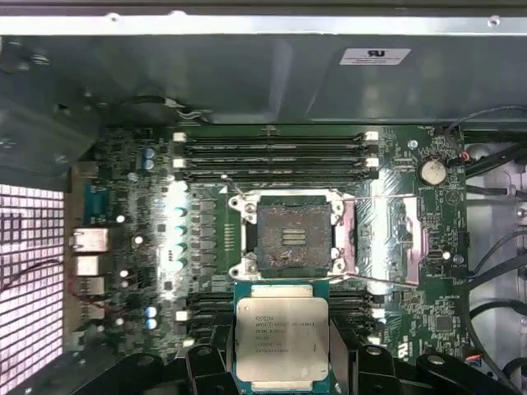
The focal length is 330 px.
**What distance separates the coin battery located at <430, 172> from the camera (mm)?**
Around 261mm.

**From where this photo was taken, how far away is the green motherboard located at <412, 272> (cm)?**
Roughly 26.1cm.

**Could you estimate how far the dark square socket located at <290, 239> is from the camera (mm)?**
The camera is 260mm from the dark square socket located at <290, 239>.

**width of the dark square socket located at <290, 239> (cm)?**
That'd be about 5.9cm.

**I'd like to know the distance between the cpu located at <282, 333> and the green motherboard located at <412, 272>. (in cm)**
Around 15.8cm, point to point.

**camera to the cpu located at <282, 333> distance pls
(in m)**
I'd say 0.150m.

